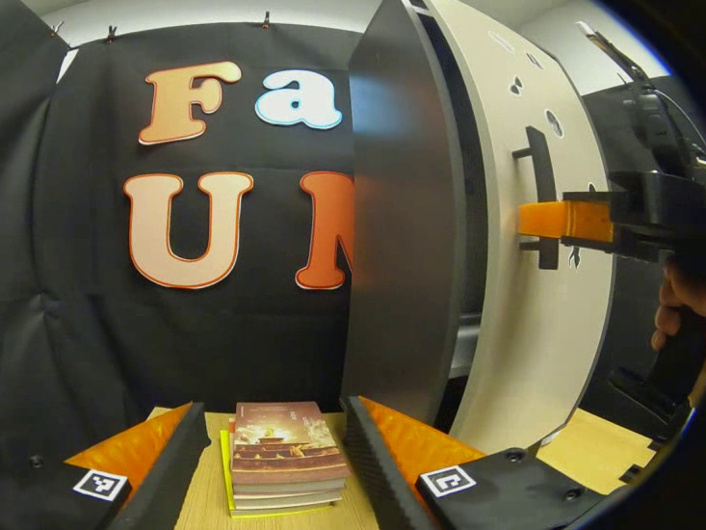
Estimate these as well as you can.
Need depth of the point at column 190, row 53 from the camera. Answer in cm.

around 62.2 centimeters

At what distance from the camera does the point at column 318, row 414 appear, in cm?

around 53.3 centimeters

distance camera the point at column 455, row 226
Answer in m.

around 0.315 meters

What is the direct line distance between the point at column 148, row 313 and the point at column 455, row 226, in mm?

around 701 millimeters

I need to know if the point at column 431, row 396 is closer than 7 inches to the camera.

no

